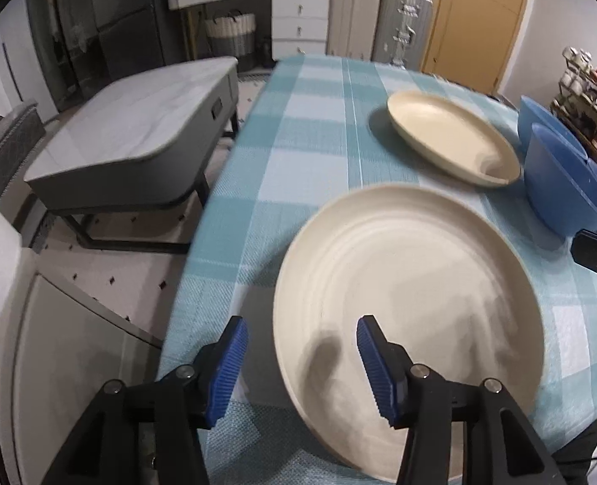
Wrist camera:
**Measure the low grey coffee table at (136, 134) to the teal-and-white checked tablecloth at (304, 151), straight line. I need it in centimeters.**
42.1 centimeters

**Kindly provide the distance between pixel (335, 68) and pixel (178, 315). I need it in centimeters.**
48.2 centimeters

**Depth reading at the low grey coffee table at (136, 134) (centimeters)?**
43.7 centimeters

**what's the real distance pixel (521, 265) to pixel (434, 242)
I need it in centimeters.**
7.8 centimeters

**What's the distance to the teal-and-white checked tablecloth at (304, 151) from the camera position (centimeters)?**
24.9 centimeters

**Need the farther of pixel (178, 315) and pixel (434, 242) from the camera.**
pixel (434, 242)

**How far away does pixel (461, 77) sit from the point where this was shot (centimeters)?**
169.2 centimeters

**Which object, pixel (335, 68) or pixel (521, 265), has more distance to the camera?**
pixel (335, 68)

